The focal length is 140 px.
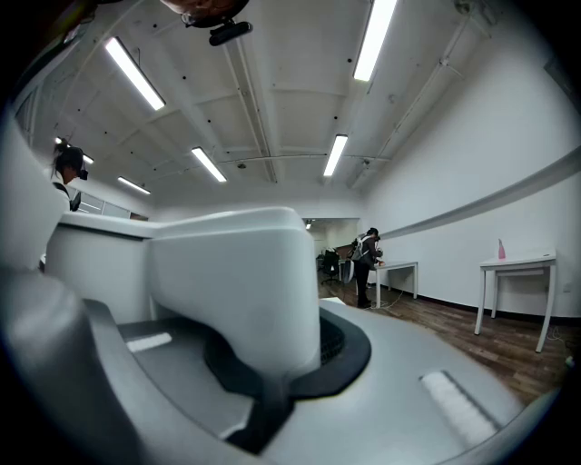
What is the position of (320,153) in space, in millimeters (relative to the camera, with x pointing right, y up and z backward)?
(615, 1721, -2836)

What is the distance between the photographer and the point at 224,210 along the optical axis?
12.296 ft

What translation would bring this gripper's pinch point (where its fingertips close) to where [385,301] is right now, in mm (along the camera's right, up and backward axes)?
(1711, -1286, -1994)

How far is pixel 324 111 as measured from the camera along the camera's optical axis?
181.8 cm

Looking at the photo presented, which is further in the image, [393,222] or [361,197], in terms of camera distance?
[361,197]

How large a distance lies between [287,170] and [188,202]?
10.965ft

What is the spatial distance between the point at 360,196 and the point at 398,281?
2.58 meters

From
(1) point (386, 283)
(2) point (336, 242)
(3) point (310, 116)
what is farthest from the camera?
(2) point (336, 242)

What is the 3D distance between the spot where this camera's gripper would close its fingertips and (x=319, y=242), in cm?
621.2

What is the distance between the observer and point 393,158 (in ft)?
7.49

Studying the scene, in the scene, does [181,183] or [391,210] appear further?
[181,183]

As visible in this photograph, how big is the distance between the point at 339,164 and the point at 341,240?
10.865ft

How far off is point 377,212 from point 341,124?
219.7 centimetres

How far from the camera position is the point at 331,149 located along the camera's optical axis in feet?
6.64

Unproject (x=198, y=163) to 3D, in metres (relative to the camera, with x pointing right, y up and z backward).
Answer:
(-2.636, 1.805, -3.136)

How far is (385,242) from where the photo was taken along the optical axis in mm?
2929

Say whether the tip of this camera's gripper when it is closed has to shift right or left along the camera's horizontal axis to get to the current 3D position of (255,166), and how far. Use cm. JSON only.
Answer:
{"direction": "left", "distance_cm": 99.9}

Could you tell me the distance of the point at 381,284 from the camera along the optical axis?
301.8cm

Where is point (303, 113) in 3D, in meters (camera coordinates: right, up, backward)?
(0.167, 1.944, -1.890)

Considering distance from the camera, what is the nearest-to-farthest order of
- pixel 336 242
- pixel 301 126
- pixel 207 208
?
pixel 301 126 → pixel 207 208 → pixel 336 242

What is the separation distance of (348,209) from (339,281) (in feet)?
7.92

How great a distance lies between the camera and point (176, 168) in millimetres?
3168

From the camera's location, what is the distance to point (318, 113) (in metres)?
1.87

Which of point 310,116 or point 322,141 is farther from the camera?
point 322,141

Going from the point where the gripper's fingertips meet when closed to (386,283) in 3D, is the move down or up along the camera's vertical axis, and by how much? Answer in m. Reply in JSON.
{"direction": "down", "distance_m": 1.273}

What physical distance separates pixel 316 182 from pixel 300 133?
1.75 m

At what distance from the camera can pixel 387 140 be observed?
2080 millimetres
